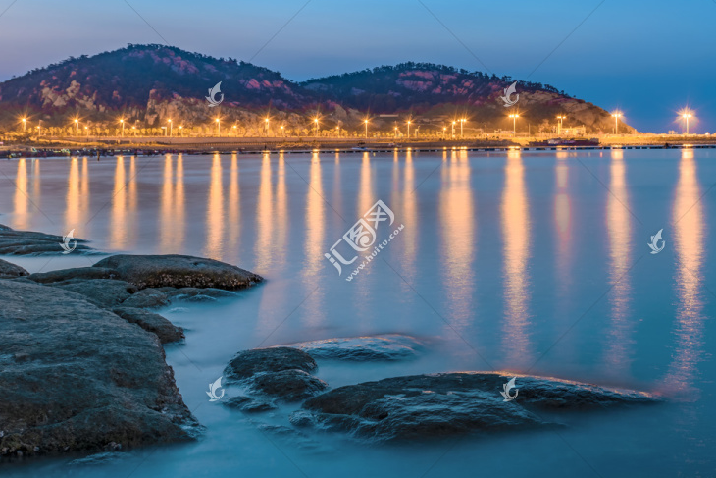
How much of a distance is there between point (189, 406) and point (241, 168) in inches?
2784

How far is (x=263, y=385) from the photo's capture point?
26.5 feet

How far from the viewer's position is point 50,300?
928cm

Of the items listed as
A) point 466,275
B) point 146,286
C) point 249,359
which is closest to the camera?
point 249,359

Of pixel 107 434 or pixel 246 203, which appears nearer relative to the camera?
pixel 107 434

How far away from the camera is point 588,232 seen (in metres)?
23.0

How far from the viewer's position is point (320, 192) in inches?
1641

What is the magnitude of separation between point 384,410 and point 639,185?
4464 centimetres

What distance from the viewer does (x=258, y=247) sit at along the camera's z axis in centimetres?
1989

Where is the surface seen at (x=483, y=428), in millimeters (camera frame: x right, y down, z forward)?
(1090, 1650, 6860)

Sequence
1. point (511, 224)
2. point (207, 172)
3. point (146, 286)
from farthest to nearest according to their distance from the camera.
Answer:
point (207, 172)
point (511, 224)
point (146, 286)

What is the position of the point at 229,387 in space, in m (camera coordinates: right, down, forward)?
(-1.34, 1.54, 8.19)

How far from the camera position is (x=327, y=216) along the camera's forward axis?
2843 centimetres

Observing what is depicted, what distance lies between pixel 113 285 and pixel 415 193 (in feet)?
98.0

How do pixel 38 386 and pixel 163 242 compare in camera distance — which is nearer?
pixel 38 386

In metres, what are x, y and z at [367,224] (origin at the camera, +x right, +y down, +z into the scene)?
(0.32, -0.50, 26.58)

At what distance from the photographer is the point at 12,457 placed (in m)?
6.08

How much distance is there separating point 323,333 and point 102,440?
193 inches

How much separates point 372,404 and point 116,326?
9.72ft

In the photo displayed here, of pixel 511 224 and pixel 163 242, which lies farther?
pixel 511 224

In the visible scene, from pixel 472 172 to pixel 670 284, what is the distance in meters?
53.2

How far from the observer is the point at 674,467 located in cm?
631

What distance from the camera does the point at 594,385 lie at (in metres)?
8.28
